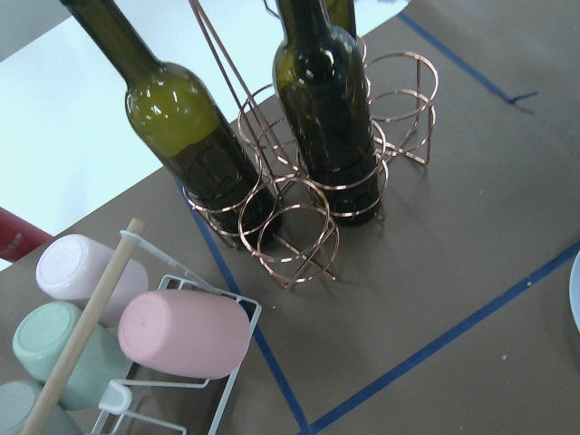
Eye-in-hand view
(1) Tell me how far into the scene the spot at <304, 101> sits, measured from the camera.
A. 161.9 centimetres
B. 55.1 centimetres
C. 94.5 centimetres
D. 32.2 centimetres
Solution: D.
(2) distance camera the spot at <90, 385>
A. 37.6 centimetres
B. 20.6 centimetres
C. 11.3 centimetres
Solution: A.
(3) Which would the camera see as farther away: the spot at <273, 129> or the spot at <539, 217>?
A. the spot at <539, 217>
B. the spot at <273, 129>
Solution: B.
(4) Q: distance between the spot at <273, 129> and the spot at <304, 101>?
A. 45.0 centimetres
B. 27.2 centimetres
Solution: B.
(5) distance camera the spot at <301, 290>
A. 13.9 centimetres
B. 47.9 centimetres
C. 25.8 centimetres
D. 7.5 centimetres
Solution: B.
